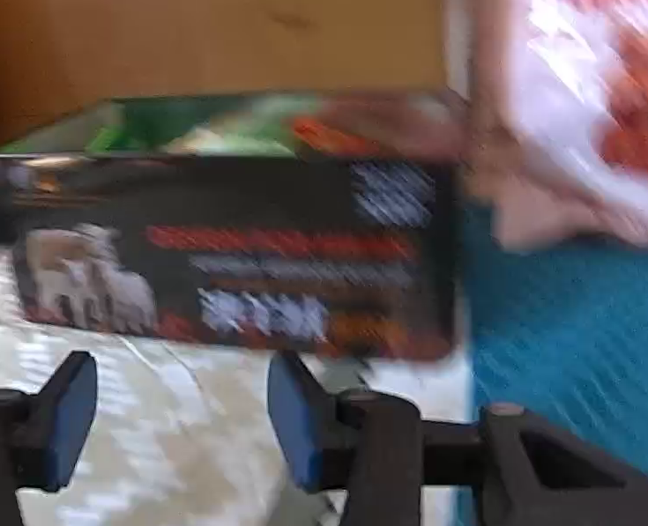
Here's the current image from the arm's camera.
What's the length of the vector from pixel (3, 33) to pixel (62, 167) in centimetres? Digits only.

28.5

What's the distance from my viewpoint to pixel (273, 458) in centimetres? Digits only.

21.1

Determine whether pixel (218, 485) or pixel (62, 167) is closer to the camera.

pixel (218, 485)

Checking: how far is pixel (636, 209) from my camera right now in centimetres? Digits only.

30.6

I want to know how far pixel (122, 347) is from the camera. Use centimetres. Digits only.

26.8

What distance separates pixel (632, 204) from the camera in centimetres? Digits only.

30.7

